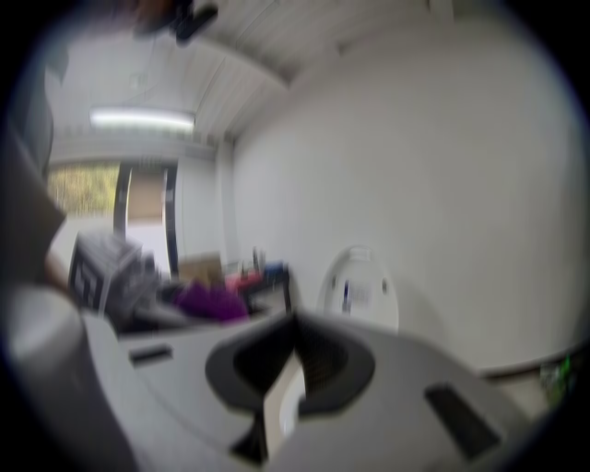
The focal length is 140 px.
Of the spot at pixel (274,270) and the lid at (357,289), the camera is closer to the lid at (357,289).
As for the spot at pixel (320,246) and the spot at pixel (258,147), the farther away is the spot at pixel (258,147).
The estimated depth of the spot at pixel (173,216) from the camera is 1.68 m.
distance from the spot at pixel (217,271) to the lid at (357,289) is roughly 1.52 m
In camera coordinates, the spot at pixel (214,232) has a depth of 2.01 m.
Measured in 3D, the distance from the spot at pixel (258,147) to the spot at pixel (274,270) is 1.46 m.
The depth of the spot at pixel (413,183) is 0.60 m.
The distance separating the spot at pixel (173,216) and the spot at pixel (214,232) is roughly 0.68 m.
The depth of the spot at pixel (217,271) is 1.50 m.
